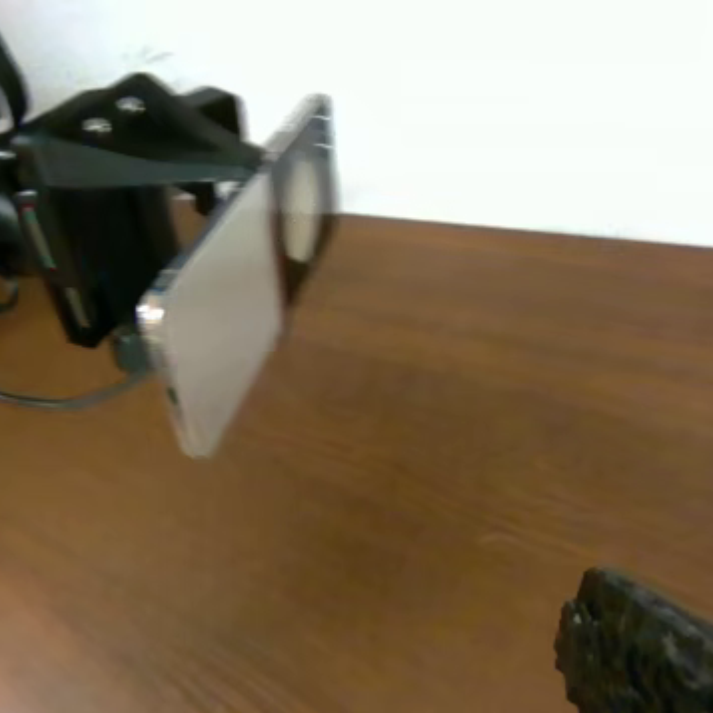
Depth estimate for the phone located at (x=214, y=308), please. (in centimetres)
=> 21.9 cm.
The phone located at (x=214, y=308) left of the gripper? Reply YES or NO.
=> YES.
